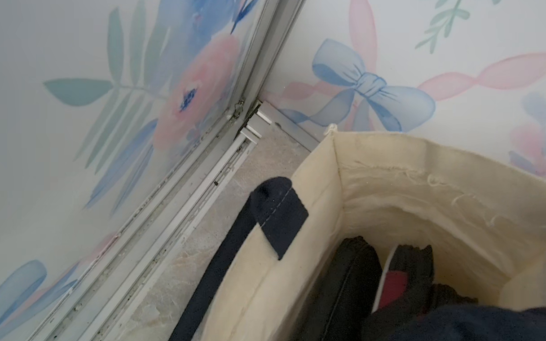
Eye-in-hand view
How far is the spot at column 358, row 156 to the spot at column 157, row 230 in m?
=> 0.235
What's the z-distance of the spot at column 522, row 210 from the camera in m?
=> 0.199
From the spot at column 437, row 37, how far is the spot at column 522, row 210 in m?
=> 0.175
Camera-to-spot at column 358, row 156 range in m?
=> 0.239
Check whether the distance from the camera to the spot at column 216, row 135 is below 0.2 m. Yes or no?
=> no
